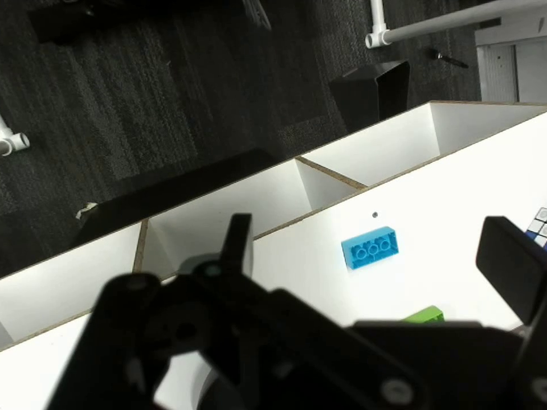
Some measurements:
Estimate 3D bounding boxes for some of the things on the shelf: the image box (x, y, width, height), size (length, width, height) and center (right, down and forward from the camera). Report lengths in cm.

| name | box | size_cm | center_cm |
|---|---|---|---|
| blue toy brick | [341, 227, 58, 42] | [6.8, 3.7, 1.9] | [11.9, 5.3, 51.5] |

